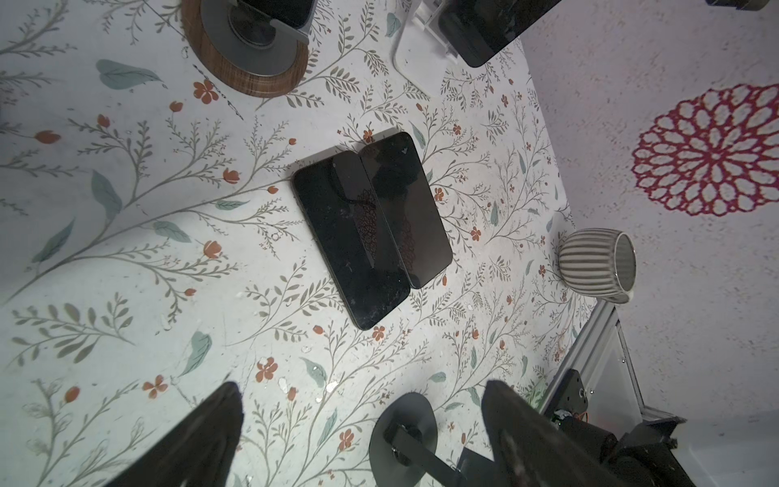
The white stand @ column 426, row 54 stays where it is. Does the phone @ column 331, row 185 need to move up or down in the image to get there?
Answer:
up
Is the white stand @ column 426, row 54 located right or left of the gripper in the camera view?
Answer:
right
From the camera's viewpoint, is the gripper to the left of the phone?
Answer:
no
